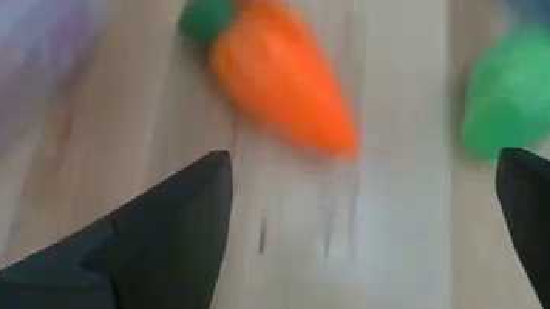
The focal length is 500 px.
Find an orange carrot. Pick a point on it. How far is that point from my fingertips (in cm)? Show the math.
Where the fingertips would meet: pixel (366, 168), depth ≈ 10.9 cm
Orange carrot: pixel (271, 65), depth ≈ 19.3 cm
Forward = object depth − fingertip depth = 19.3 − 10.9 = 8.4 cm
Right of the fingertips ≈ -2.9 cm
Down from the fingertips ≈ -2.5 cm
Total distance = √(forward² + right² + down²) = √(8.4² + (-2.9)² + (-2.5)²) = 9.2 cm
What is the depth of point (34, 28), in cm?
14.8
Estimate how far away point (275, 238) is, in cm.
20.2
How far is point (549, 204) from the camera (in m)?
0.086
